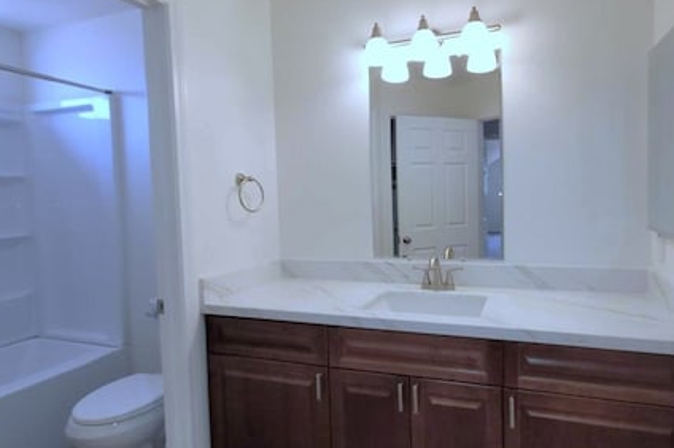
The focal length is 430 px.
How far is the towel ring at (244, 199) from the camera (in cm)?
197.3
